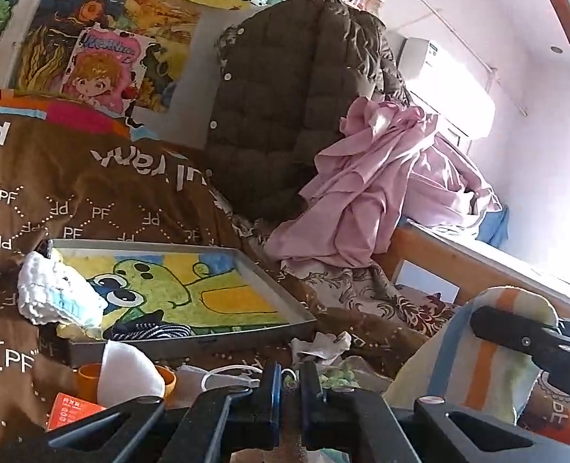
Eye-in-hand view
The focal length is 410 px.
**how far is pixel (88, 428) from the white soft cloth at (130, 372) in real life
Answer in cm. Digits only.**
28.8

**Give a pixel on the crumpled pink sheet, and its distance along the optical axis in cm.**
(362, 192), 79.8 centimeters

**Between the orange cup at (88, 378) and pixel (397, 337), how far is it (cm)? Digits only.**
40.4

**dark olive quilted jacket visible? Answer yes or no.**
Yes

